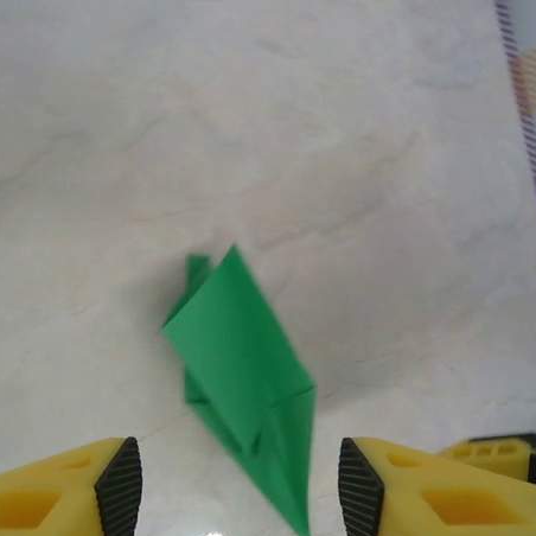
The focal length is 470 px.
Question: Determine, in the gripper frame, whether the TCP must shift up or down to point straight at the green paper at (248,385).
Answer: down

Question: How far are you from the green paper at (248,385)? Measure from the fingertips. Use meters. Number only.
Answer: 0.197

